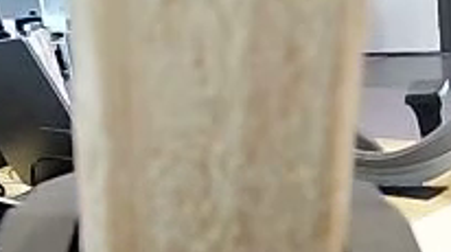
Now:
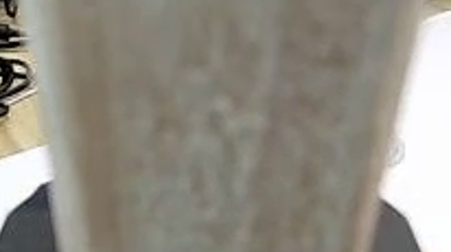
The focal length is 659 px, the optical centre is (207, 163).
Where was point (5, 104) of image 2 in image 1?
out of view
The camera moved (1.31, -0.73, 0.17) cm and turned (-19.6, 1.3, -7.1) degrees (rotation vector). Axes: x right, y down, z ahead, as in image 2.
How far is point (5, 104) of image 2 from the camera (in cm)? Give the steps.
In image 1: out of view, so can't triangulate
Estimated depth ≈ 48.2 cm
